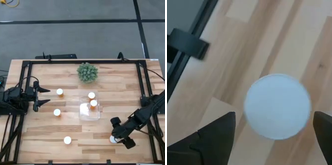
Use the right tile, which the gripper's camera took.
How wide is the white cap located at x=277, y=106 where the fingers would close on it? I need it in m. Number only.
0.047
